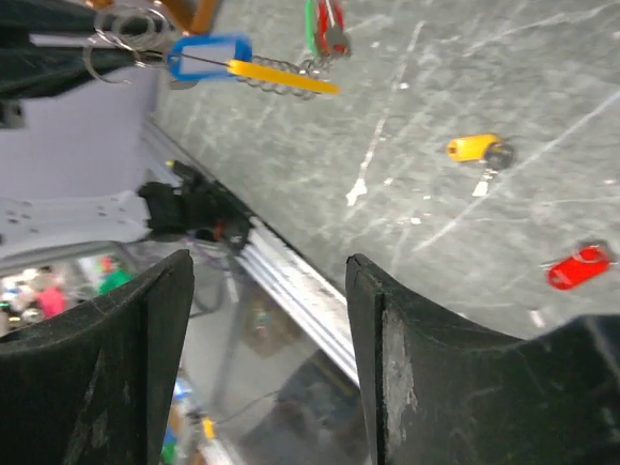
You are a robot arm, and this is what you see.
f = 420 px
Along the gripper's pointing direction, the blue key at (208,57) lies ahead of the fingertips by 0.098 metres.
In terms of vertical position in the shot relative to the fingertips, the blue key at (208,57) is further up.
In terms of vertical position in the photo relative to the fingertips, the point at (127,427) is further down.
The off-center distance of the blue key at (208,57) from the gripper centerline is 0.033 metres to the left.
